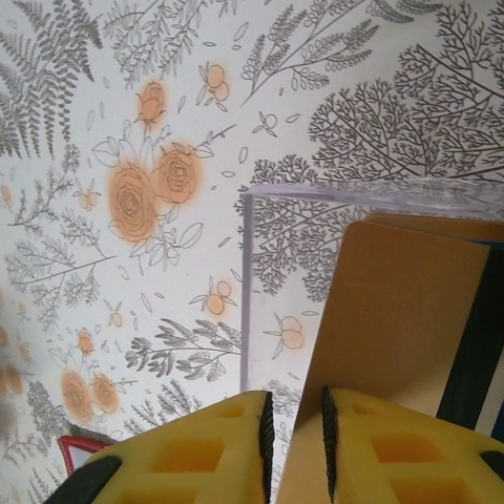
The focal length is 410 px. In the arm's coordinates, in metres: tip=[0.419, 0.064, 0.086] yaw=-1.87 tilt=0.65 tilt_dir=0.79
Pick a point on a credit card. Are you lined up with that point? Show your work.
Credit card: pixel (405, 315)
Where the gripper would land if lowered vertically: (304, 402)
Offset right in the picture ≈ 0.020 m
Offset up in the picture ≈ 0.022 m
Picture right, in the arm's axes = (cos(yaw), sin(yaw)) = (cos(-1.87), sin(-1.87)) = (-0.295, -0.956)
Picture up, in the arm's axes = (-sin(yaw), cos(yaw)) = (0.956, -0.295)
Move = offset right · picture right + offset up · picture up = 0.020 · (-0.295, -0.956) + 0.022 · (0.956, -0.295) = (0.015, -0.026) m
New position = tip + move = (0.419, 0.064) + (0.015, -0.026) = (0.434, 0.038) m
Distance to move = √(0.015² + (-0.026)²) = 0.030 m
Lined up (within 0.02 m)? 0.030 ≥ 0.02, so no
